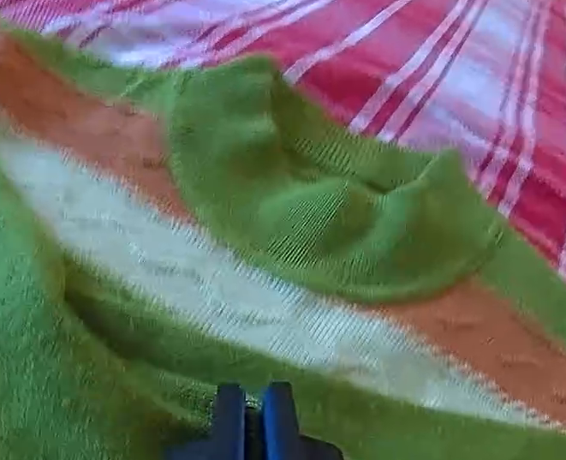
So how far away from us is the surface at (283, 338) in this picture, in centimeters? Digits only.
14.1
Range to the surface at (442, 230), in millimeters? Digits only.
181
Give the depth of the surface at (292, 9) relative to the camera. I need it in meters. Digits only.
0.308
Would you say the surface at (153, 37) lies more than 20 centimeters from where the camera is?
yes
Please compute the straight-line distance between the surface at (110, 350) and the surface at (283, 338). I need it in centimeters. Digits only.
4.7
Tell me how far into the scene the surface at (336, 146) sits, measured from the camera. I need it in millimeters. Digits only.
206
